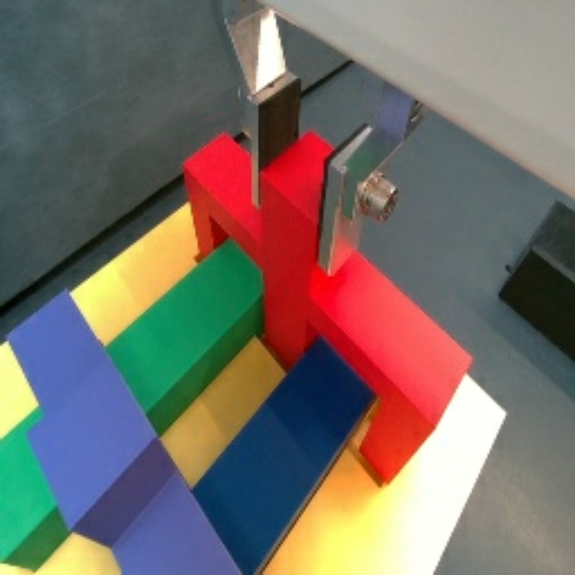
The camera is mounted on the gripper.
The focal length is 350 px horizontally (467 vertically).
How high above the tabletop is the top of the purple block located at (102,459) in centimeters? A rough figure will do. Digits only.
13
